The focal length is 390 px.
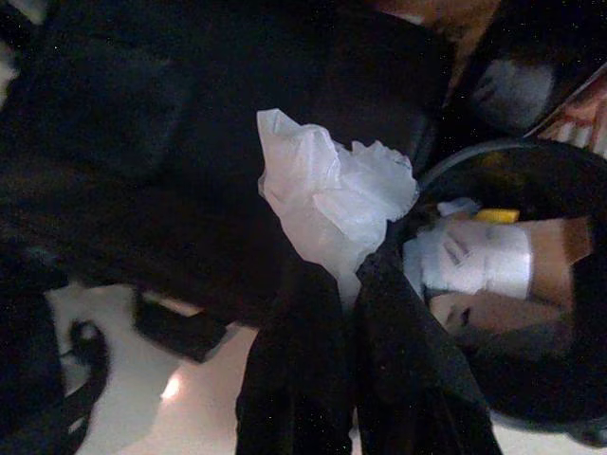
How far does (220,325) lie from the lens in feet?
1.908

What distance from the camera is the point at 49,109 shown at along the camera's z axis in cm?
44.6

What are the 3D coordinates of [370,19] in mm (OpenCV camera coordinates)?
(67, -221, 411)

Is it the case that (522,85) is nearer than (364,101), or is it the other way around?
(522,85)

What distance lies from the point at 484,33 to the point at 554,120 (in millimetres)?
121

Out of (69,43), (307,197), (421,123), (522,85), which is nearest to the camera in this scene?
(307,197)

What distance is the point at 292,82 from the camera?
1.365 ft

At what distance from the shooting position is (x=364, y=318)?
0.068 metres

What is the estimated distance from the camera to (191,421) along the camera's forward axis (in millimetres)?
601

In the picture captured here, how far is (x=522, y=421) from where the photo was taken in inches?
13.08

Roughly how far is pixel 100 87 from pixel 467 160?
410mm

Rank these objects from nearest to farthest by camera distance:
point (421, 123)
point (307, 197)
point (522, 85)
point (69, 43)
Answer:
point (307, 197), point (522, 85), point (421, 123), point (69, 43)

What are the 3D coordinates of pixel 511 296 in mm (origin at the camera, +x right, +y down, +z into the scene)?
(222, 76, 419)

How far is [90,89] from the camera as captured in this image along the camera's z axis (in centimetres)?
44.4

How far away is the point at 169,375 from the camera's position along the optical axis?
610 mm

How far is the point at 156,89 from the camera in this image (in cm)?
43.6

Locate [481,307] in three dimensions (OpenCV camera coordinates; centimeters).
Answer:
(19.0, 8.9, 42.3)

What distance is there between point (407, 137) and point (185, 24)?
0.939 feet

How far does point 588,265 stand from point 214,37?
480 mm

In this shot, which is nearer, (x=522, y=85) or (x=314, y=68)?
(x=522, y=85)

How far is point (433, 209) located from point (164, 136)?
1.013 ft

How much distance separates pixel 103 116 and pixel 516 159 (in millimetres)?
447

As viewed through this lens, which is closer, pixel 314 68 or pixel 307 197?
pixel 307 197
